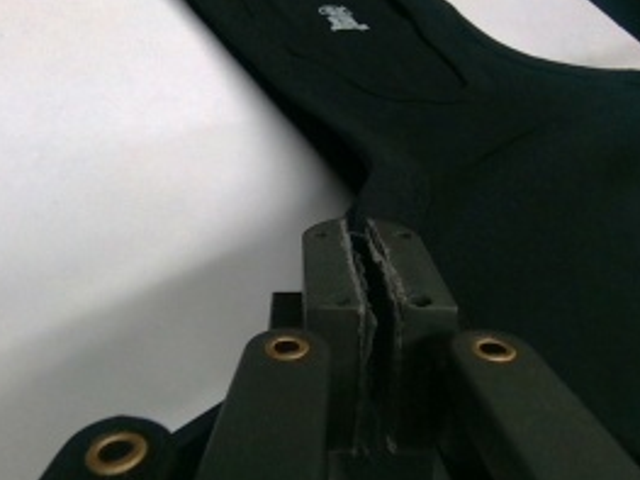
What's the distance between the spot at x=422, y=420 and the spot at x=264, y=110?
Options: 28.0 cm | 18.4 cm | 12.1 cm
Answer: 18.4 cm
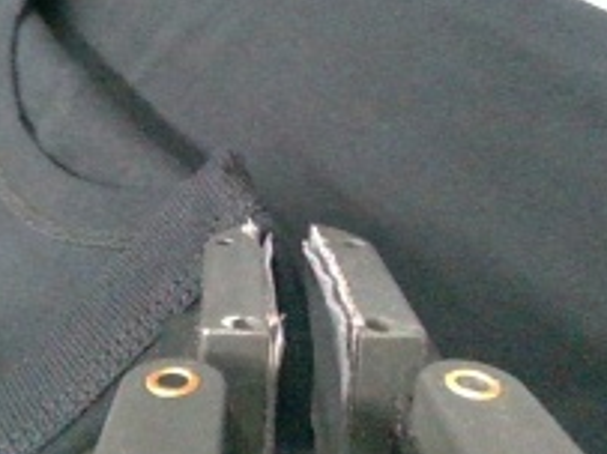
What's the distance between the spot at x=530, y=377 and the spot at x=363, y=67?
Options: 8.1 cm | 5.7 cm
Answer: 8.1 cm
